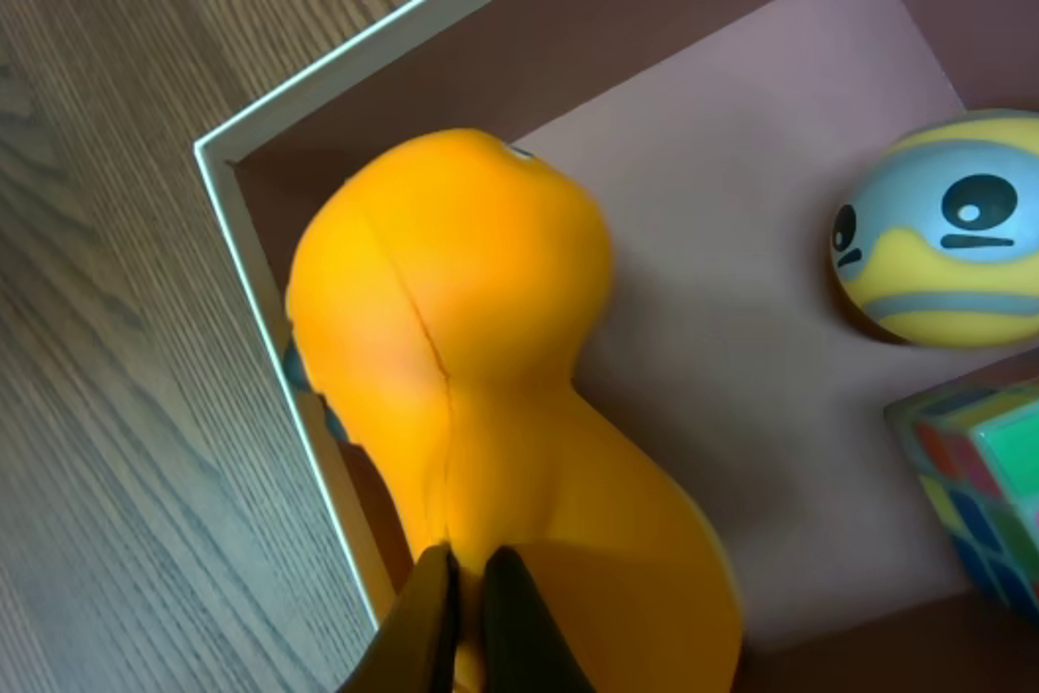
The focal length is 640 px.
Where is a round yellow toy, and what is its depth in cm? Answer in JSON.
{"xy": [967, 227], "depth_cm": 13.8}
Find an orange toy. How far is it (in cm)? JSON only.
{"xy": [451, 272], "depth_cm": 9.3}
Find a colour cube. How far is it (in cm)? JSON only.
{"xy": [996, 432], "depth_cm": 13.6}
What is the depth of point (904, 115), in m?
0.192
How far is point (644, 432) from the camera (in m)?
0.211
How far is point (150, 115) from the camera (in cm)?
27.1
